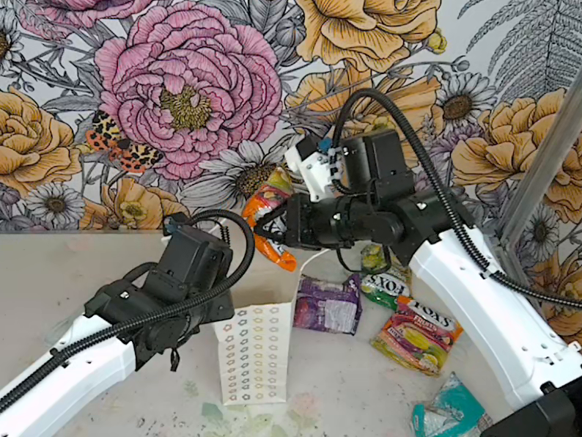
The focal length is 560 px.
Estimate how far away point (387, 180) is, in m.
0.619
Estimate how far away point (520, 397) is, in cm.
50.6
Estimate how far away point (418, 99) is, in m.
1.028
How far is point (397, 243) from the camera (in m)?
0.589
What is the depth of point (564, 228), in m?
1.096
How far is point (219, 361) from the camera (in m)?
0.859
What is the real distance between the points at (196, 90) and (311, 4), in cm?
24.3
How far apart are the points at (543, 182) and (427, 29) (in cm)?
43.6
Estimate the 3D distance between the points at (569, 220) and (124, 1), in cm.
90.9
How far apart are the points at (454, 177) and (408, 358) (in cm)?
42.3
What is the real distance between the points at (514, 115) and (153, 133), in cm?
68.9
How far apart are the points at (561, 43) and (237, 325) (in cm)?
74.5
